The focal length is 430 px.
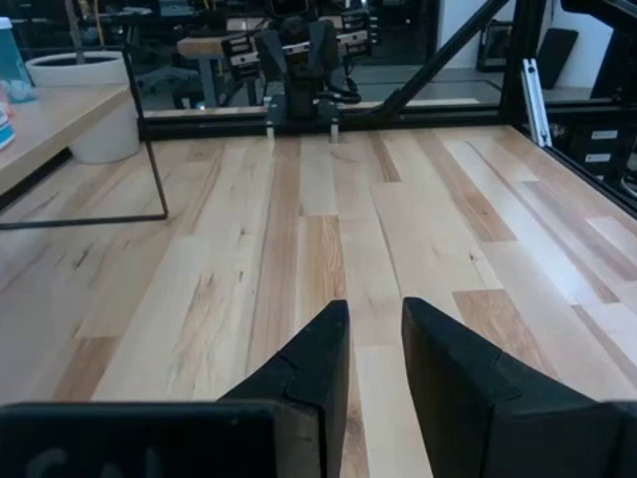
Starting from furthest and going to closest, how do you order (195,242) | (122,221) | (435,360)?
(122,221), (195,242), (435,360)

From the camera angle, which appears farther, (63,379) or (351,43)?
(351,43)

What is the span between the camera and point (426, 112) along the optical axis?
76.7cm

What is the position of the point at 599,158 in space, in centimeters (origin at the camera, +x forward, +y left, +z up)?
(77.0, -51.8, 14.8)

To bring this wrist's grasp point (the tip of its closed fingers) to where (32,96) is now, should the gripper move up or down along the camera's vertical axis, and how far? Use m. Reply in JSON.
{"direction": "up", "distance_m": 0.144}

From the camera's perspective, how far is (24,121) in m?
0.323

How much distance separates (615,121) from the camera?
2.430ft

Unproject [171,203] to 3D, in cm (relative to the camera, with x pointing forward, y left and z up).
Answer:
(52.7, 17.7, 4.3)

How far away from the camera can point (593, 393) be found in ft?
0.877

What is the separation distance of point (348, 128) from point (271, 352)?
1.705 feet

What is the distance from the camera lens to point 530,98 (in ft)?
2.239

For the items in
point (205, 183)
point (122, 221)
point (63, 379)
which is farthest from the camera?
point (205, 183)

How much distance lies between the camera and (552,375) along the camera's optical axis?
28.2 cm

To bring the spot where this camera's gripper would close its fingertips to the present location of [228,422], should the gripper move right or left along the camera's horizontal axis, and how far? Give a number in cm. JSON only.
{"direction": "left", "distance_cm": 2.2}

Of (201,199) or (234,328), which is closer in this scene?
(234,328)

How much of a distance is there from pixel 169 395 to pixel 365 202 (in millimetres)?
309

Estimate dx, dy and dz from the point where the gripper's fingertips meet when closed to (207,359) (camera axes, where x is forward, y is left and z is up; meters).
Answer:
(0.202, 0.094, -0.066)

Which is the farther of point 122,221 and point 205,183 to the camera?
point 205,183

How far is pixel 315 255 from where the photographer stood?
42.0cm

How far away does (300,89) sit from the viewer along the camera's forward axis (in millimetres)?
700

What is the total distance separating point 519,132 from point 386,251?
0.439m

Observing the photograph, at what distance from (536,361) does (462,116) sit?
0.548m

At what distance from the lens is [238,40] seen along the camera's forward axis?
527 mm

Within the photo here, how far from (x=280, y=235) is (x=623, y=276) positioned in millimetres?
323

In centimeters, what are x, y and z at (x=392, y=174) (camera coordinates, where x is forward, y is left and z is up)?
(57.6, -9.9, 8.6)

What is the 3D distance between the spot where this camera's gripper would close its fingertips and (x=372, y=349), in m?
0.213

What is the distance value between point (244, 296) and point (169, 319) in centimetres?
6.3
